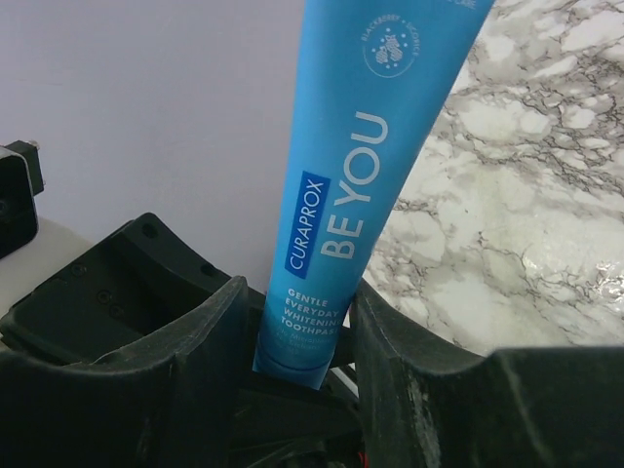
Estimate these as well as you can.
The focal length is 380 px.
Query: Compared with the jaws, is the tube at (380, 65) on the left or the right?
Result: right
